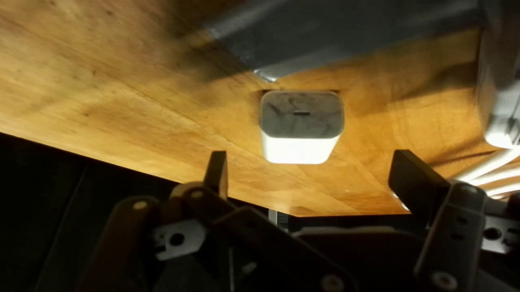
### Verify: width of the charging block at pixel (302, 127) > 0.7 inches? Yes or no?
yes

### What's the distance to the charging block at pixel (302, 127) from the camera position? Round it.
That's 6 inches.

